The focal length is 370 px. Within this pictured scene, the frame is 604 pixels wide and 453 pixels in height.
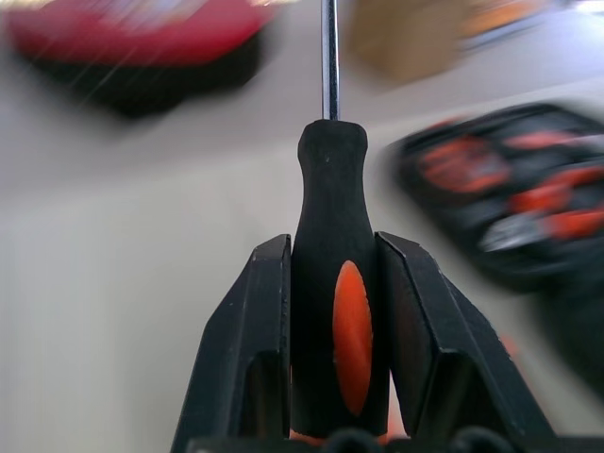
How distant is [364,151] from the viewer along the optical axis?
101mm

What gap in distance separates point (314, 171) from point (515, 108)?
0.28 meters

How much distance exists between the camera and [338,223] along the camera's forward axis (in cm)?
8.4

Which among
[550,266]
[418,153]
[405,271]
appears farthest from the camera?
[418,153]

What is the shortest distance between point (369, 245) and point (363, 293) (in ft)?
0.04

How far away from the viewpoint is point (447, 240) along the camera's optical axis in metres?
0.21

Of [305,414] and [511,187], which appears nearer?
[305,414]

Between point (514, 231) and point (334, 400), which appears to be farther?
point (514, 231)

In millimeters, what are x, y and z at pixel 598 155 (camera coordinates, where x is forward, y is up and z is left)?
(250, 50, -202)

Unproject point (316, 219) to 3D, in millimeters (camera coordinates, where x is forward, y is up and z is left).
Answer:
(86, 2, -3)

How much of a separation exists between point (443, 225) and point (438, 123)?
4.04 inches

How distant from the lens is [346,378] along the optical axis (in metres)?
0.07

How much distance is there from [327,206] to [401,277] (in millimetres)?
26

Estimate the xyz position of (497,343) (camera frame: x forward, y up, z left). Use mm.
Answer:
(60, -19, -32)

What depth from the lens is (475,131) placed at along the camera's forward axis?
0.869ft

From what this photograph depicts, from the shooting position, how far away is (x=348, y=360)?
0.237 feet

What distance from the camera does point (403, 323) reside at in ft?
0.22

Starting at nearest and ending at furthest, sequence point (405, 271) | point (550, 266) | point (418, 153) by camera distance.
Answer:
1. point (405, 271)
2. point (550, 266)
3. point (418, 153)

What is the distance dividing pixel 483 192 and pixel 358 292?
7.31 inches

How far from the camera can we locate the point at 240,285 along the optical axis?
6.9 centimetres

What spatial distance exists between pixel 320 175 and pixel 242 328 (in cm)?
4.6

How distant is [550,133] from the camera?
0.27 m

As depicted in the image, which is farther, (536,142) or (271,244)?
(536,142)
